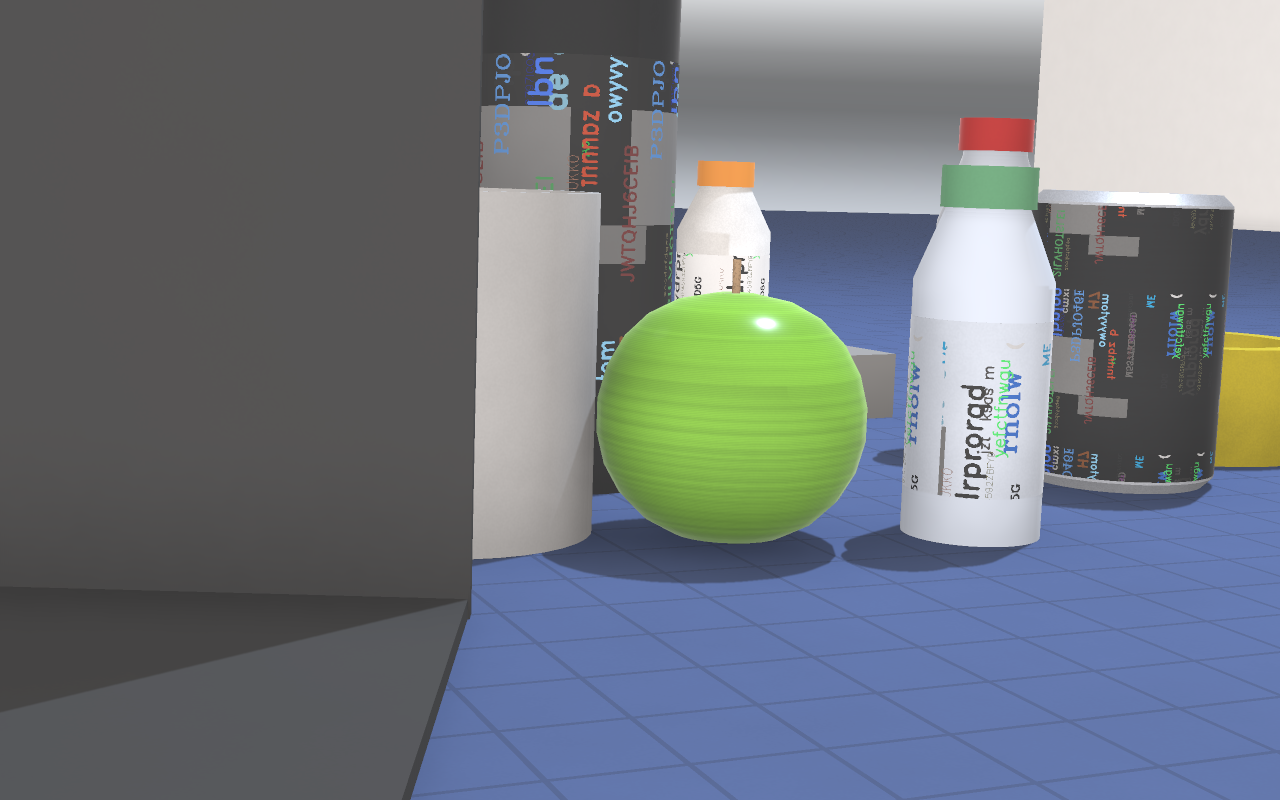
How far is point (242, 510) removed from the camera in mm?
420

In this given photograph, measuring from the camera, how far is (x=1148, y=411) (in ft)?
2.04

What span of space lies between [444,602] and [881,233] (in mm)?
3292

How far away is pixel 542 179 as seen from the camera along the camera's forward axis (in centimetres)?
57.8

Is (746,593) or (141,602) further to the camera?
(746,593)

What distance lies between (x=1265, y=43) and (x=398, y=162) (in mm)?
5157

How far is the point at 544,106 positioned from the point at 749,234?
31.9cm

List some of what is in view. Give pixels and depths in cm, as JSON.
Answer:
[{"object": "bottle", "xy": [979, 365], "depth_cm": 52.1}]

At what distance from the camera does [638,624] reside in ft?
1.39

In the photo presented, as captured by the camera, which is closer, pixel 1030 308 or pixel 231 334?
pixel 231 334

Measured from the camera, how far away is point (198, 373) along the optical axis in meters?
0.41

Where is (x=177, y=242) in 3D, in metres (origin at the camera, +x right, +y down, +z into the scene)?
(-0.111, -0.038, 0.411)

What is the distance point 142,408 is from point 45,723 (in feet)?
0.37

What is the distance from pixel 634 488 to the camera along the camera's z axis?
0.50m

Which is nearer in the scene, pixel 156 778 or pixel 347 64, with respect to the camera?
pixel 156 778

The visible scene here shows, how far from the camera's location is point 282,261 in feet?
1.35

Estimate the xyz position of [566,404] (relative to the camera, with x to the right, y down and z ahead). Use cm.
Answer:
(-2.2, 0.1, 50.2)

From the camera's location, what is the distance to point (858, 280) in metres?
1.91
